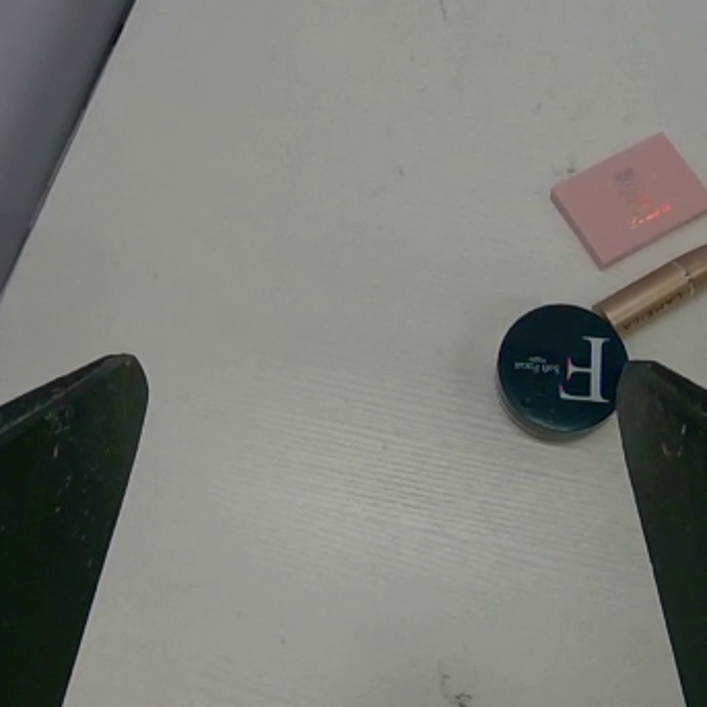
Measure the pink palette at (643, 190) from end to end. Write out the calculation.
Actual span ≈ 7.4 cm
Edge pixels: (573, 229), (687, 167)
Apparent span = √((687 − 573)² + (229 − 167)²) = 130 px
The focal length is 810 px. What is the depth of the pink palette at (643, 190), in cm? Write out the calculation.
Depth = focal length × actual span ÷ apparent span = 810 × 7.4 ÷ 130 = 46.1 cm
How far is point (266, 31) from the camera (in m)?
0.49
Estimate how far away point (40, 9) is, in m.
0.46
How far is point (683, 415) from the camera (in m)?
0.12
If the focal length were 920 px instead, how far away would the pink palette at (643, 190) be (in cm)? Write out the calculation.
Depth = focal length × actual span ÷ apparent span = 920 × 7.4 ÷ 130 = 52.4 cm
